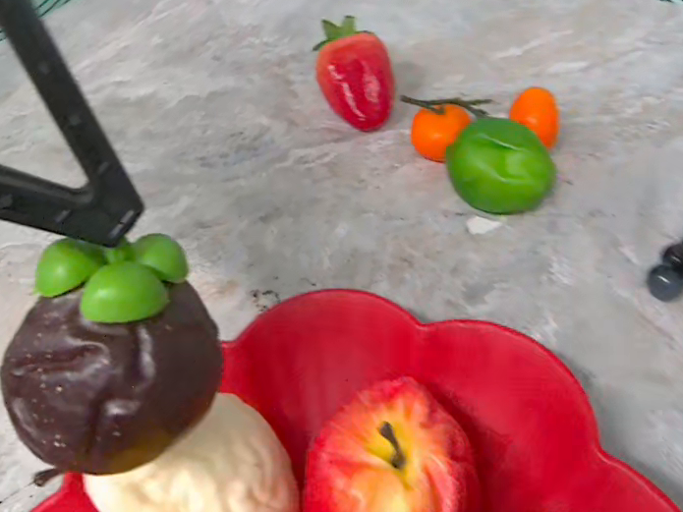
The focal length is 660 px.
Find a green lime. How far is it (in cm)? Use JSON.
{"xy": [500, 166], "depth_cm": 39.1}
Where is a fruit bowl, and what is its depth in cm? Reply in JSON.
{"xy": [330, 342], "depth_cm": 31.3}
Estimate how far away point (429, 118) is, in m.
0.451
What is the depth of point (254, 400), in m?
0.305
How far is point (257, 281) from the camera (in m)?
0.402
